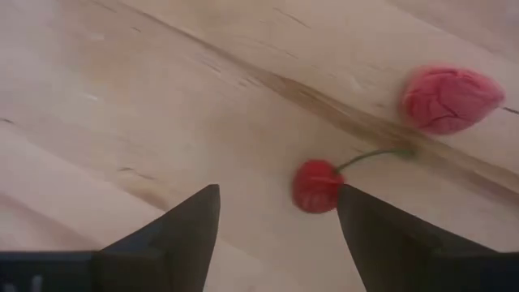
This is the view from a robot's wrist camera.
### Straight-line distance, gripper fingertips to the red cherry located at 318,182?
23 mm

